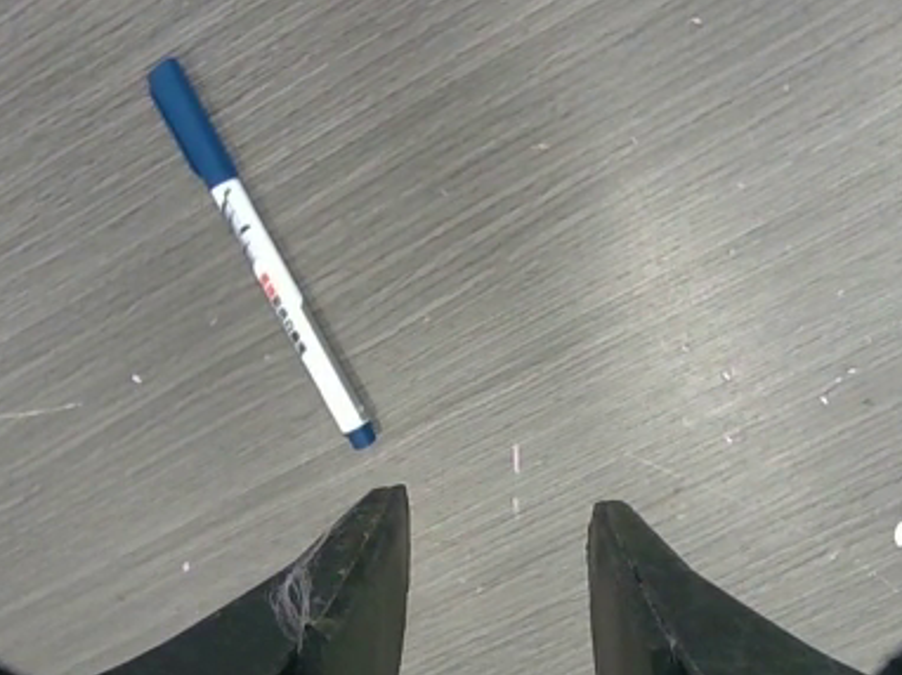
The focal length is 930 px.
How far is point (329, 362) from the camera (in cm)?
31.5
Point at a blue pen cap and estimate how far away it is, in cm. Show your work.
Location: (178, 102)
Opposite edges: (158, 66), (220, 183)
Apparent size = √((220 - 158)² + (183 - 66)²) = 132 px
Physical size ≈ 4.1 cm
Depth = focal length × physical size / apparent size = 930 × 4.1 / 132 = 28.9 cm
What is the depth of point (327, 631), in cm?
8.8
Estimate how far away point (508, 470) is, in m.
0.33
